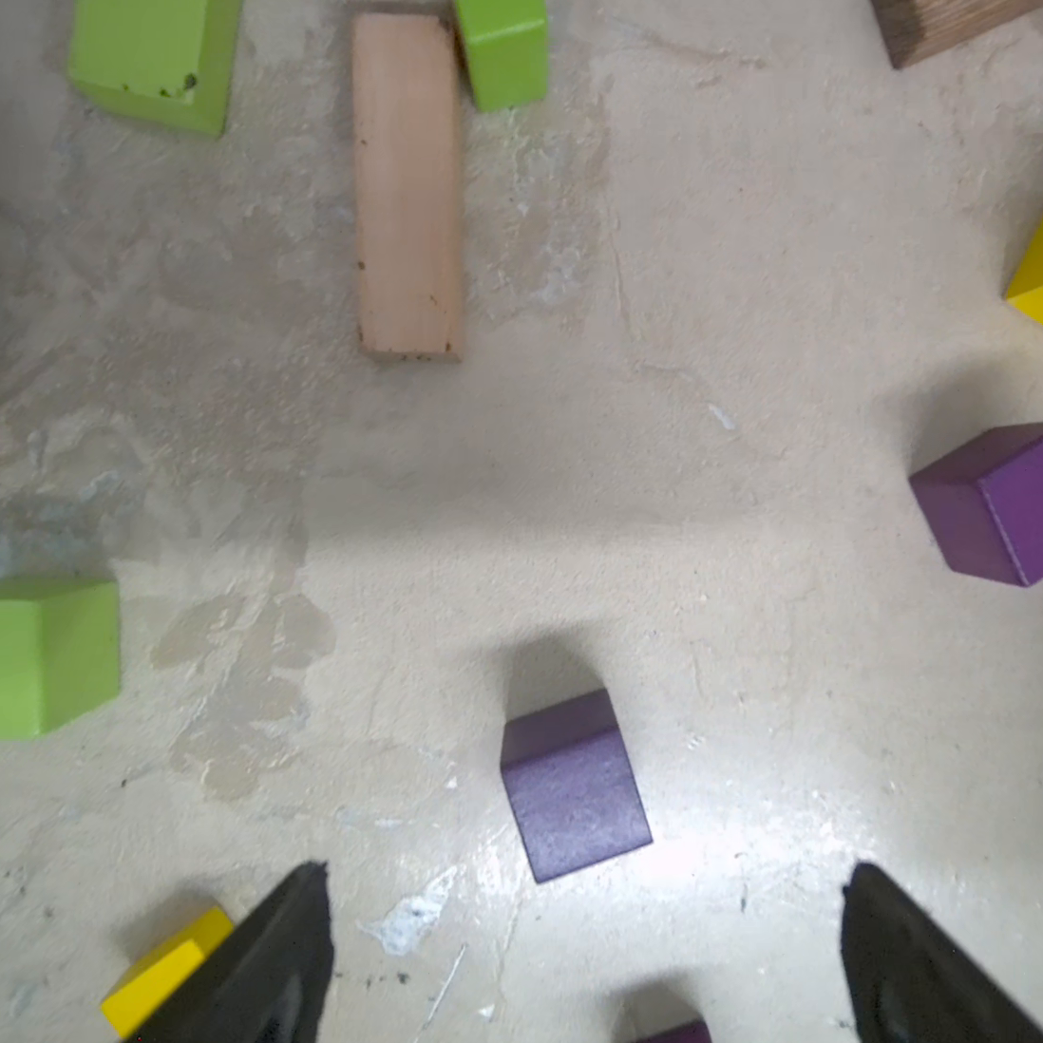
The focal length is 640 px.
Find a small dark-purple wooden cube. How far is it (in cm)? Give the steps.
Location: (576, 786)
Opposite edges: (511, 806), (630, 766)
Span in the image = sqrt((630 - 511)^2 + (806 - 766)^2) = 126 px
True span: about 3.0 cm
Depth = focal length * true span / span in the image = 640 * 3.0 / 126 = 15.2 cm
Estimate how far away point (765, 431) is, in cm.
18.0
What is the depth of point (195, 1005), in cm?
6.8
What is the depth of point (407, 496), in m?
0.17
